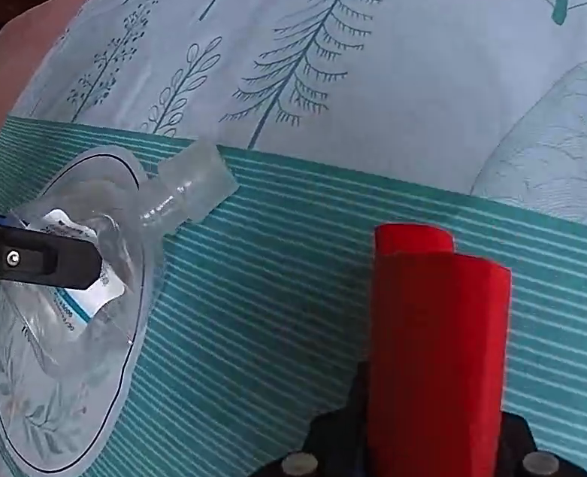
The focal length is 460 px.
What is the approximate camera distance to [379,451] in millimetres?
78

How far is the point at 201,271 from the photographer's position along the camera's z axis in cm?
18.9

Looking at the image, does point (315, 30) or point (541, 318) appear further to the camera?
point (315, 30)

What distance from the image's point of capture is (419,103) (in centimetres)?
16.5

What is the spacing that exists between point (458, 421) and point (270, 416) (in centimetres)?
9.1

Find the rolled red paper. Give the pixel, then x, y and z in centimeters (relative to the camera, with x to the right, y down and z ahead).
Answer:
(434,414), at (2.3, 3.1, 7.3)

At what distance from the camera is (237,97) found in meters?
0.221

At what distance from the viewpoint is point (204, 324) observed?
17.8cm

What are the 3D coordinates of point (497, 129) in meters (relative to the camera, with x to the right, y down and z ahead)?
(0.069, -0.039, 0.145)

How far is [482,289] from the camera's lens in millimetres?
75

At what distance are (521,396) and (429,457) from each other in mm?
56

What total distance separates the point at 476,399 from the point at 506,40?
0.482ft

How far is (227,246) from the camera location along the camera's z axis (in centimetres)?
18.6

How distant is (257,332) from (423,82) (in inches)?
4.48

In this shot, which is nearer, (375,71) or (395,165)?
(395,165)

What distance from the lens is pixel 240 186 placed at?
0.642 ft

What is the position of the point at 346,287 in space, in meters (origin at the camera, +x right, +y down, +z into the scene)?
(0.018, 0.016, 0.151)
